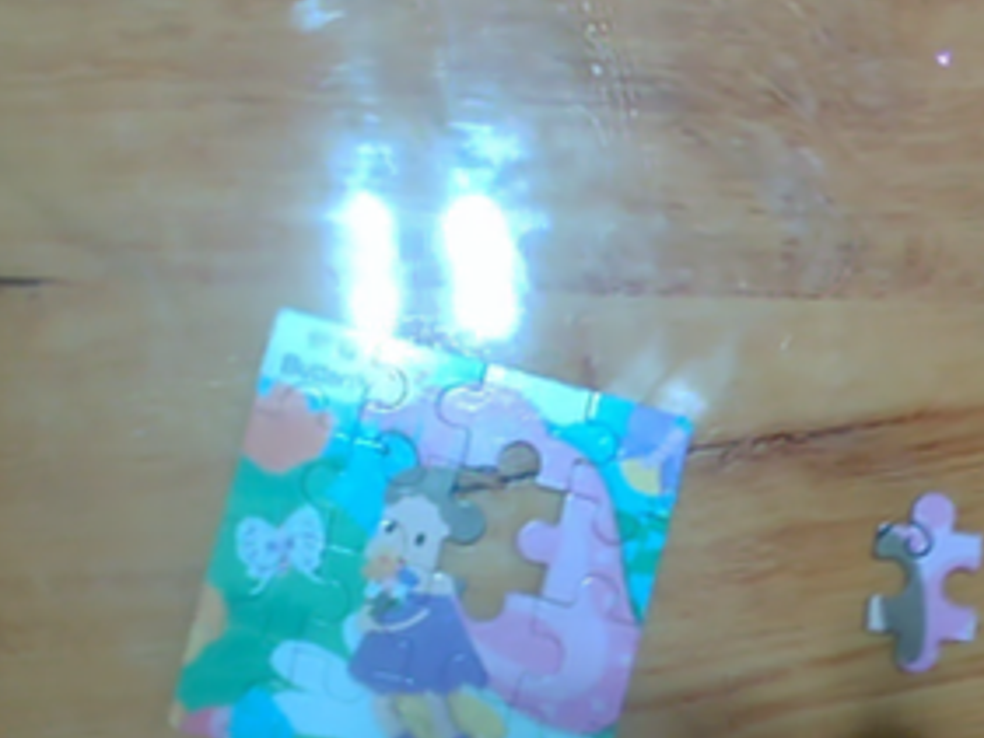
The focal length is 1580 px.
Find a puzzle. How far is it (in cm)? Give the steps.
Pixel: (355, 676)
Endpoints: (223, 518), (644, 627)
Span in pixels = √((644 − 223)² + (627 − 518)²) = 435 px
True span ≈ 12.1 cm
Depth = focal length × true span / span in pixels = 1580 × 12.1 / 435 = 43.9 cm
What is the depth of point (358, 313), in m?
0.444
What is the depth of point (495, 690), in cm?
44.4
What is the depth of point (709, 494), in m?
0.452
